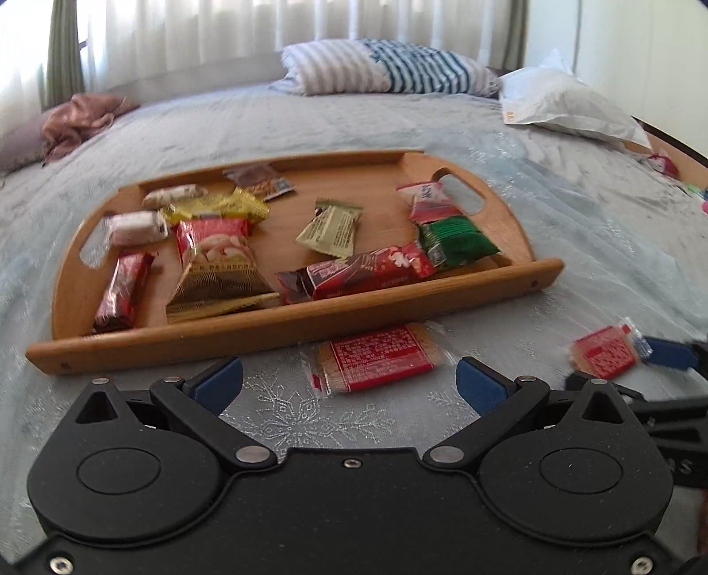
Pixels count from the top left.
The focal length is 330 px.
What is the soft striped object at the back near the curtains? A pillow
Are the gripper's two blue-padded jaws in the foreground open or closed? Open
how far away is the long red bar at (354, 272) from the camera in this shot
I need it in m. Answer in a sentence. The long red bar at (354, 272) sits 0.199 m from the camera.
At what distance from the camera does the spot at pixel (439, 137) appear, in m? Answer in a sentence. The spot at pixel (439, 137) has a depth from the camera of 0.442 m.
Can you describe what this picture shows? A black robot gripper with blue pads faces a wooden tray of small wrapped snacks on a plastic-covered surface, with a wrapped snack in front of the tray and part of another gripper on the right.
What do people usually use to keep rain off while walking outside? An umbrella
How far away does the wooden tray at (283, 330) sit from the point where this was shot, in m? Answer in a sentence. The estimated depth of the wooden tray at (283, 330) from the camera is 0.167 m.
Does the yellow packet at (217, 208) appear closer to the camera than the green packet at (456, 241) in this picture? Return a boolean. False
